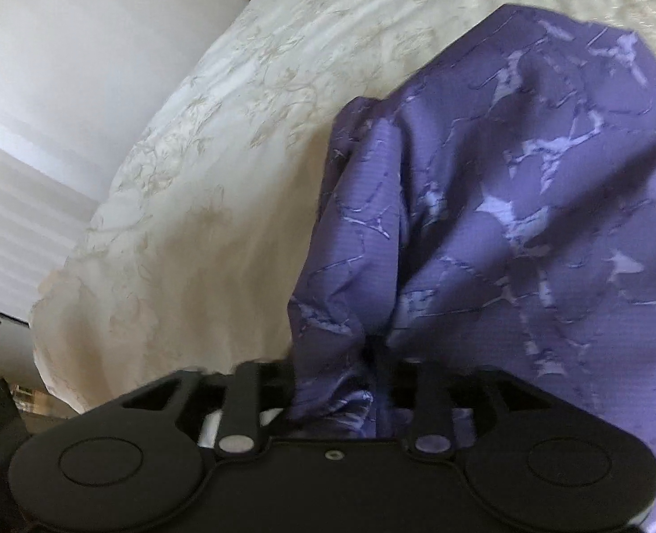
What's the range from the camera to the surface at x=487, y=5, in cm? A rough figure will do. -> About 23 cm.
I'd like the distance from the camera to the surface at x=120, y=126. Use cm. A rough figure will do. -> About 97 cm.
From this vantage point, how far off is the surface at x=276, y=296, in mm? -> About 237 mm.
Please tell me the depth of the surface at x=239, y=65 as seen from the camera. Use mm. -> About 448 mm.
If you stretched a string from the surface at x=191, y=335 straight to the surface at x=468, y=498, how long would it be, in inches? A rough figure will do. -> About 11 in.
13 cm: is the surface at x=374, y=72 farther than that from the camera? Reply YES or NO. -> YES.
